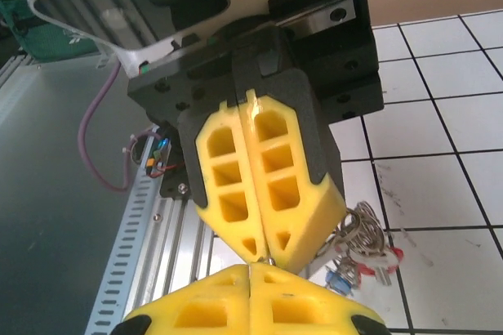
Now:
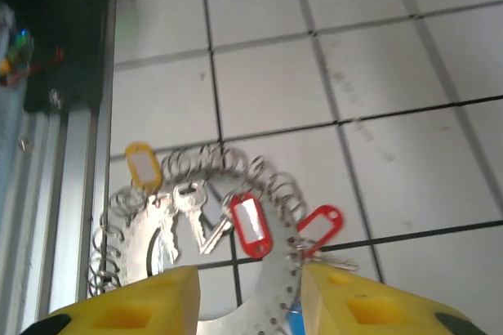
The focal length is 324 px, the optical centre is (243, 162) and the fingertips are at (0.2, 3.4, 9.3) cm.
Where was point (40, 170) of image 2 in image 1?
[165, 235]
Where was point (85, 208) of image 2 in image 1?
[193, 266]
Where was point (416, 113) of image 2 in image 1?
[454, 230]
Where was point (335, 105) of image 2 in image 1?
[385, 216]
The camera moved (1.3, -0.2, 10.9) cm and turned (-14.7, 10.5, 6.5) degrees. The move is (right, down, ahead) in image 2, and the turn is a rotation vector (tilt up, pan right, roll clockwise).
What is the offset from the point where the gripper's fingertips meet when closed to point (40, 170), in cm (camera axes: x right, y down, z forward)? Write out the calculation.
In image 1: (165, 235)
Lens distortion: small
With the camera's turn undone = (165, 235) rotated by (14.7, -10.5, -6.5) degrees = (106, 164)
Shift in x = 106 − 40 = 66 px
Pixels from centre = 106 − 243 = -137 px
Depth = (focal length × move right − pixels from centre × move ahead) ÷ shift = (324 × 1.3 − (-137) × 10.9) ÷ 66 = (421.2 − (-1493.3)) ÷ 66 = 1914.5 ÷ 66 = 29.0 cm
Right of the camera ≈ -18.4 cm
Down from the camera ≈ 0.7 cm
From the fingertips = (right, down, depth) − fingertips = (-18.4, 0.7, 29.0) − (0.2, 3.4, 9.3) = (-18.6, -2.7, 19.7) cm
Would closing now pinch that exact spot? no
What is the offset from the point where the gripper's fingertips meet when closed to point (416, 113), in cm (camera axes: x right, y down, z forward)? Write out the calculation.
In image 1: (454, 230)
Lens distortion: small
With the camera's turn undone = (454, 230) rotated by (14.7, -10.5, -6.5) degrees = (377, 125)
Shift in x = 377 − 416 = -39 px
Pixels from centre = 377 − 243 = 134 px
Depth = (focal length × move right − pixels from centre × move ahead) ÷ shift = (324 × 1.3 − 134 × 10.9) ÷ (-39) = (421.2 − 1460.6) ÷ (-39) = -1039.4 ÷ (-39) = 26.7 cm
Right of the camera ≈ 14.5 cm
Down from the camera ≈ -4.1 cm
From the fingertips = (right, down, depth) − fingertips = (14.5, -4.1, 26.7) − (0.2, 3.4, 9.3) = (14.3, -7.5, 17.4) cm
Would closing now pinch that exact spot? no
